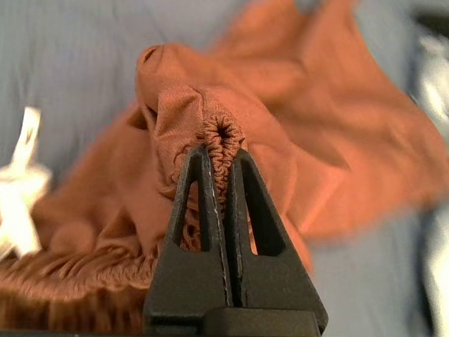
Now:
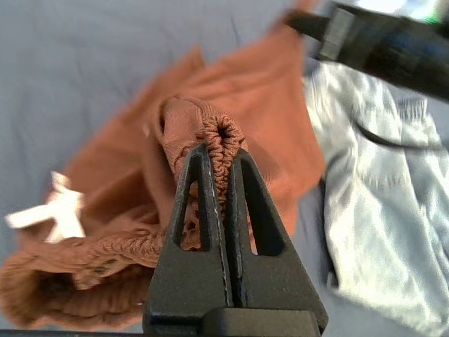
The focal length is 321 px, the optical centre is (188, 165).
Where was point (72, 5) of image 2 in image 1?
out of view
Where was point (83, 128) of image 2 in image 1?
[114, 92]
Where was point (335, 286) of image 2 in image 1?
[425, 332]
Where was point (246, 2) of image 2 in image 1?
out of view
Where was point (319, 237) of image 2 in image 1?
[411, 264]
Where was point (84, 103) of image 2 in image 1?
[116, 56]
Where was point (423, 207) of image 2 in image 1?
out of view
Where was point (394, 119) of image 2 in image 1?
out of view
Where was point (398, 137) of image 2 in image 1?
out of view
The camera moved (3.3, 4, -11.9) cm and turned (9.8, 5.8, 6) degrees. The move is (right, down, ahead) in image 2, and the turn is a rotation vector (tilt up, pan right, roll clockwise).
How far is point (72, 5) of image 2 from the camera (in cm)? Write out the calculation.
In image 1: out of view, so can't triangulate
Estimated depth ≈ 43.9 cm
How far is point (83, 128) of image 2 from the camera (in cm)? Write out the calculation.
In image 1: (114, 92)
Lens distortion: small
With the camera's turn undone = (114, 92) rotated by (-9.8, -5.8, -6) degrees = (76, 157)
Disparity in y = 157 − 128 = 29 px
Pixels from centre = 157 − 165 = -8 px
Depth = (focal length × move down − pixels from centre × move ahead) ÷ disparity = (321 × 4 − (-8) × (-11.9)) ÷ 29 = (1284 − 95.2) ÷ 29 = 1188.8 ÷ 29 = 41.0 cm
